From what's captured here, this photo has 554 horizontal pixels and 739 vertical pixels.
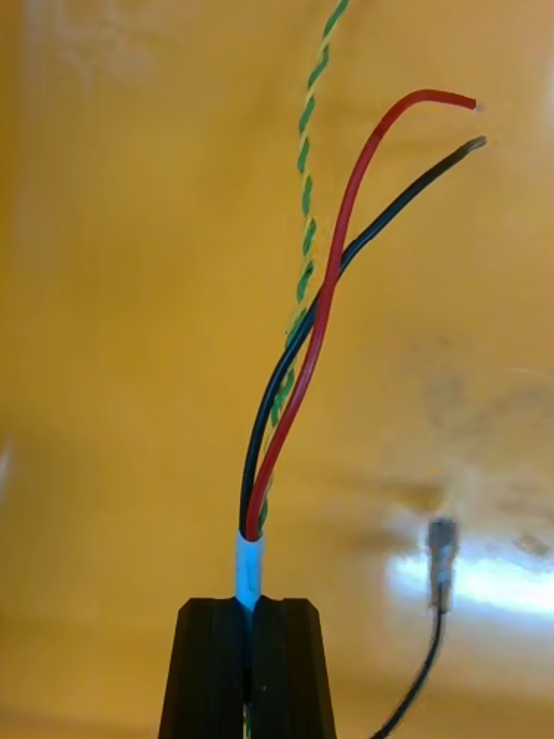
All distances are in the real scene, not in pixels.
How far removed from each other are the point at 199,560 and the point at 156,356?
2.44 inches

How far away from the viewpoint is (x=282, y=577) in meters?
0.169

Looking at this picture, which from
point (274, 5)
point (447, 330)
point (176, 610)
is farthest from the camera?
point (176, 610)

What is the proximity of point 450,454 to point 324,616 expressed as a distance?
0.062 metres

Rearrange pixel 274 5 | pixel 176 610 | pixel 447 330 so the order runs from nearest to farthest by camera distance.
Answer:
pixel 274 5, pixel 447 330, pixel 176 610

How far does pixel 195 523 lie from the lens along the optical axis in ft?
0.527

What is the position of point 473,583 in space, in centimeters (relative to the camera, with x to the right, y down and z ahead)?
(5.6, 6.1, 17.3)

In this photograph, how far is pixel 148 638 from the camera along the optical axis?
0.176 m

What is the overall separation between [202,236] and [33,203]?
0.039m

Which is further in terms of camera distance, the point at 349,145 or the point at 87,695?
the point at 87,695

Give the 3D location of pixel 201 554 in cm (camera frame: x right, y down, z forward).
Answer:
(-2.1, 5.1, 16.5)

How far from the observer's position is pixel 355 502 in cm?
16.0

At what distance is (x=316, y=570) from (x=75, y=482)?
7.1 centimetres

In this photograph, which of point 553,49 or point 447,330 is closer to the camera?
point 553,49

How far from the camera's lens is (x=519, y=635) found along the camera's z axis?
7.14 inches

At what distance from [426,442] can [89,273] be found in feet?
0.309

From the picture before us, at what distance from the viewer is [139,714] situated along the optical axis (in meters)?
0.188

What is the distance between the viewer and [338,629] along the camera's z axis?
0.177 m

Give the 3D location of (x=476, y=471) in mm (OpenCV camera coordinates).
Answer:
(53, 27, 158)

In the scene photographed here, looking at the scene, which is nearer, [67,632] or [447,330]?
[447,330]

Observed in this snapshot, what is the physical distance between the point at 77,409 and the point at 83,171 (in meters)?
0.059

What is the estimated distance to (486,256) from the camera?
5.31 inches

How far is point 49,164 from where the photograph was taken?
0.401 feet
